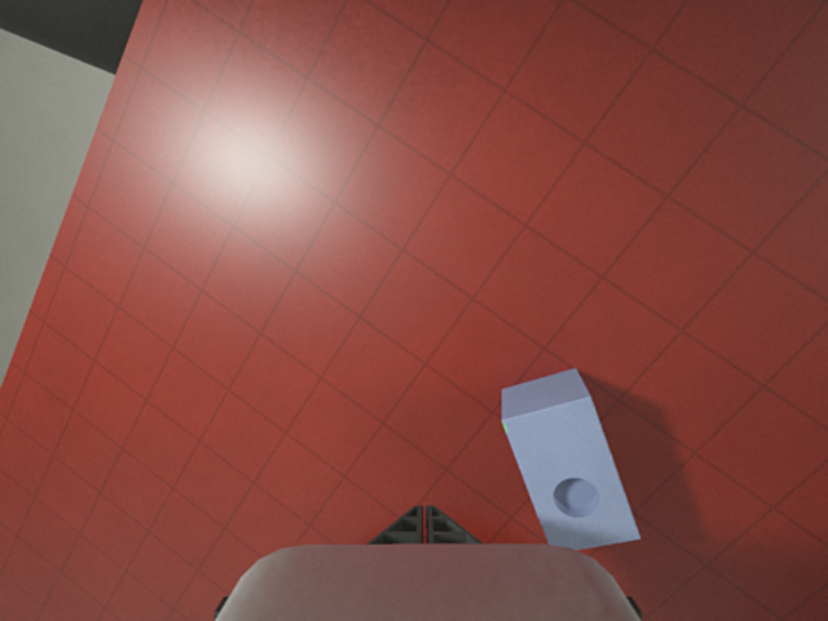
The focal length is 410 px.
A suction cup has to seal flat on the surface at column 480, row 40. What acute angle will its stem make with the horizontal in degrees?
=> 90 degrees.
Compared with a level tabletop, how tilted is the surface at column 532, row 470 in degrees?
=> 0 degrees.
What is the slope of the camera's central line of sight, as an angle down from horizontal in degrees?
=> 74 degrees.
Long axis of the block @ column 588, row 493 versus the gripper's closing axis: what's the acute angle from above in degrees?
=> 69 degrees.
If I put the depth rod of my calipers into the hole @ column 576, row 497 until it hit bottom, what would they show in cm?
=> 0.6cm.
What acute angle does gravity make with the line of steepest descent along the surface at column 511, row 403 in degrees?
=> 0 degrees.
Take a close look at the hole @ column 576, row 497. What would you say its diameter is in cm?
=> 1.7cm.
